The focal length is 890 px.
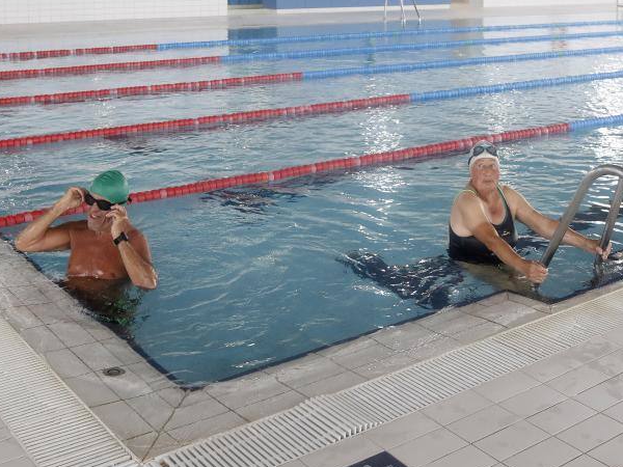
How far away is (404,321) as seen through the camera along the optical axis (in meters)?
4.54

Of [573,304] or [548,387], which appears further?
[573,304]

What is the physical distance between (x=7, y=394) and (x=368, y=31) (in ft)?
53.8

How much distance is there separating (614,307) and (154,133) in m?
5.96

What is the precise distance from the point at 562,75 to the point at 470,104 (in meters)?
2.90

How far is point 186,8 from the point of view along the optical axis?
71.4 ft

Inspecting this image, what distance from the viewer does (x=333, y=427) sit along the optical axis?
3000 mm

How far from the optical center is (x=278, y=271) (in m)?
5.32

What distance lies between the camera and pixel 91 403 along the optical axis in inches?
127

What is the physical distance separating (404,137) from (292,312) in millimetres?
4339

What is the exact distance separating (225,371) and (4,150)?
5028 mm

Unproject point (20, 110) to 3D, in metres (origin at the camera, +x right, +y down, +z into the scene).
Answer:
(-3.32, -1.40, 10.27)

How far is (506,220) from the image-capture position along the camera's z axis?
5.04 metres

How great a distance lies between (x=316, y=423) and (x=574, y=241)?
2466 mm

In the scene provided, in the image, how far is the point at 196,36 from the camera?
17116 mm

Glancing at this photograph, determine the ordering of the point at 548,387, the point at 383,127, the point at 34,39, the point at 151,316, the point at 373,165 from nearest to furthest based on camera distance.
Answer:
the point at 548,387
the point at 151,316
the point at 373,165
the point at 383,127
the point at 34,39

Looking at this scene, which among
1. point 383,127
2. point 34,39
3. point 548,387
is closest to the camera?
point 548,387

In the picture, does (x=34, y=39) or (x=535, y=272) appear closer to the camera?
(x=535, y=272)

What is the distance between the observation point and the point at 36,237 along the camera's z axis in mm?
4612

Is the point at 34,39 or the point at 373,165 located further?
the point at 34,39

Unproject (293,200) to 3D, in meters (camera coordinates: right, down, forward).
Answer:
(-0.13, -0.24, 6.61)

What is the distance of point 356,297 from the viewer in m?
4.92

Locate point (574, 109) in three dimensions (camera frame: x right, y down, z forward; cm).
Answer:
(309, -146, 1034)
